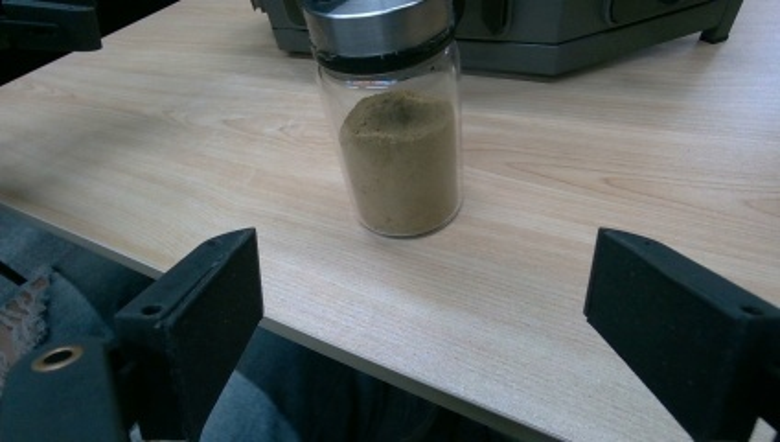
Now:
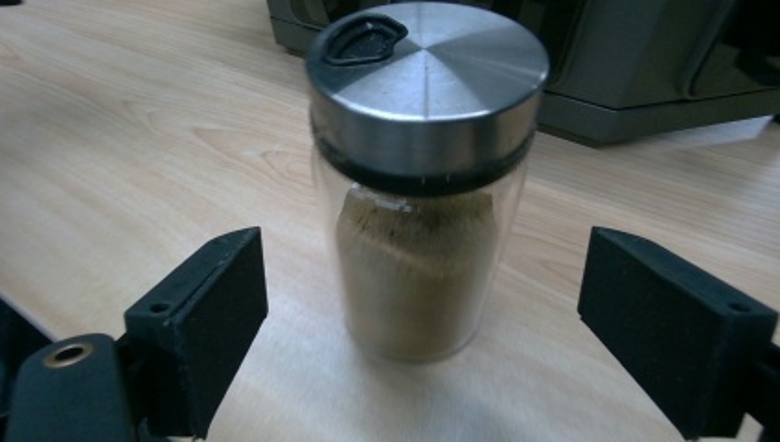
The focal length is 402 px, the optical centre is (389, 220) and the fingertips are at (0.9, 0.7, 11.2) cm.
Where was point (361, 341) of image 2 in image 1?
[371, 229]
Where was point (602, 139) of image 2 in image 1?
[551, 72]
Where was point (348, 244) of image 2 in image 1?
[348, 139]
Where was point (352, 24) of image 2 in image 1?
out of view
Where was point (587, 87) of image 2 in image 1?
[529, 30]
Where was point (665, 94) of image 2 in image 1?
[593, 25]
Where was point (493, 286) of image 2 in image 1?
[470, 184]
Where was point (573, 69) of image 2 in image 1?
[514, 19]
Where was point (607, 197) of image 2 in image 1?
[560, 114]
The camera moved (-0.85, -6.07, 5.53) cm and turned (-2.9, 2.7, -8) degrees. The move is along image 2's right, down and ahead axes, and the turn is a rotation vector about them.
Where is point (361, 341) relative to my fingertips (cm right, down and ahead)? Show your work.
In image 1: (371, 229)
Lens distortion: small
Corrected for the turn = (371, 229) rotated by (2.9, -2.7, 8) degrees = (352, 205)
Parallax in y = 205 - 341 = -136 px
Pixels from centre = 205 - 220 = -15 px
Depth = (focal length · move down - pixels from centre · move ahead) / parallax = (402 · (-6.07) - (-15) · 5.53) / (-136) = (-2440.14 - (-82.95)) / (-136) = -2357.19 / (-136) = 17.3 cm
Right of the camera = (x - centre x) · depth / focal length = (361 - 389) · 17.3 / 402 = -1.2 cm
Down from the camera = (y - centre y) · depth / focal length = (341 - 220) · 17.3 / 402 = 5.2 cm
Offset = (right, down, depth) - fingertips = (-1.2, 5.2, 17.3) - (0.9, 0.7, 11.2) = (-2.1, 4.5, 6.1) cm
Between the fingers? no
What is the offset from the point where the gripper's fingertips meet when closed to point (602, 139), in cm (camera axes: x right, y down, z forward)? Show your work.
In image 1: (551, 72)
Lens distortion: small
Corrected for the turn = (551, 72) rotated by (2.9, -2.7, 8) degrees = (552, 74)
Parallax in y = 74 - 139 = -65 px
Pixels from centre = 74 - 220 = -146 px
Depth = (focal length · move down - pixels from centre · move ahead) / parallax = (402 · (-6.07) - (-146) · 5.53) / (-65) = (-2440.14 - (-807.38)) / (-65) = -1632.76 / (-65) = 25.1 cm
Right of the camera = (x - centre x) · depth / focal length = (602 - 389) · 25.1 / 402 = 13.3 cm
Down from the camera = (y - centre y) · depth / focal length = (139 - 220) · 25.1 / 402 = -5.1 cm
Offset = (right, down, depth) - fingertips = (13.3, -5.1, 25.1) - (0.9, 0.7, 11.2) = (12.4, -5.8, 13.9) cm
Between the fingers? no
